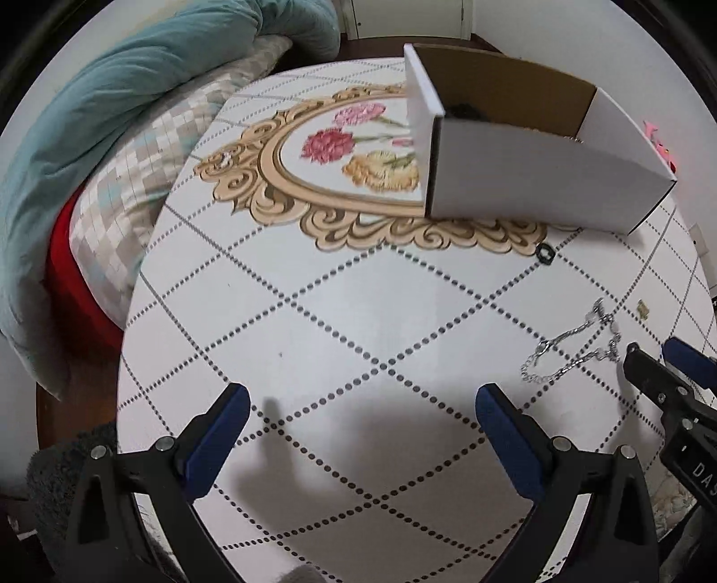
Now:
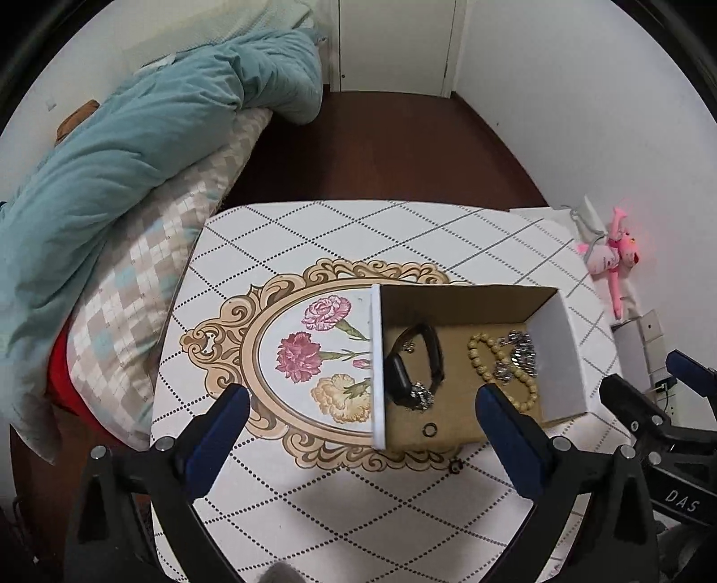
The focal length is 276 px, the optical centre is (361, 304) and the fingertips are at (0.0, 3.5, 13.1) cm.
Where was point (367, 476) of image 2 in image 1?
[423, 256]
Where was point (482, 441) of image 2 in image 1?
[573, 226]
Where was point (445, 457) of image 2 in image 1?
[528, 241]
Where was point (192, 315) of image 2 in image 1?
[210, 148]
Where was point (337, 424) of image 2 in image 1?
[376, 194]
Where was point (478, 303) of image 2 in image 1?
[523, 93]
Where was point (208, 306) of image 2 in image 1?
[229, 136]
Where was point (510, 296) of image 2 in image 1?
[555, 92]
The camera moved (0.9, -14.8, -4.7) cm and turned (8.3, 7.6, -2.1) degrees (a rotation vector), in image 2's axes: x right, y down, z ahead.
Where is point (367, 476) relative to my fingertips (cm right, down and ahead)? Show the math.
Match in image 1: (423, 256)
Lens distortion: too large to triangulate
Estimated depth ≈ 19.9 cm
Right of the camera ≈ 0.5 cm
Down from the camera ≈ 14.4 cm
Offset = (right, down, depth) − fingertips = (0.5, 14.4, 19.9) − (0.0, 3.5, 13.1) = (0.5, 10.9, 6.8) cm
Between the fingers? no
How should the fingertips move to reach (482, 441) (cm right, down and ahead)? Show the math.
Match in image 1: (573, 226)
Lens distortion: too large to triangulate
Estimated depth ≈ 20.8 cm
Right of the camera ≈ 10.9 cm
Down from the camera ≈ 12.2 cm
Offset = (right, down, depth) − fingertips = (10.9, 12.2, 20.8) − (0.0, 3.5, 13.1) = (10.9, 8.7, 7.7) cm
Between the fingers? no
